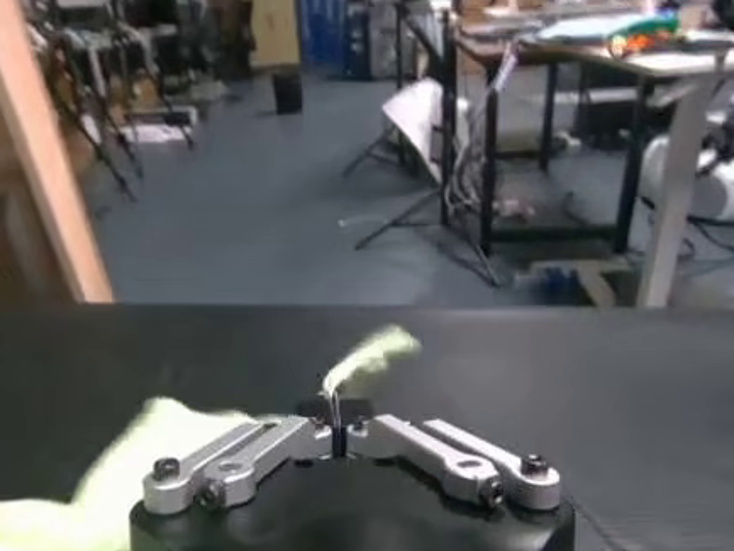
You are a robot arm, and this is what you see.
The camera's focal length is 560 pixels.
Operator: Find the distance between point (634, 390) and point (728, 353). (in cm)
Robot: 7.5 cm.
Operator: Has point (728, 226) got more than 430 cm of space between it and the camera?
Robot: No.
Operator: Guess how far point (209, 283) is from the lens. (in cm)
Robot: 225.9 cm.
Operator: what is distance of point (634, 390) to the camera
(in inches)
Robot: 13.4 in.
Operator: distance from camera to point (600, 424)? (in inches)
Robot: 12.5 in.
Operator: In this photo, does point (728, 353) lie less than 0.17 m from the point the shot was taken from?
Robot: No.
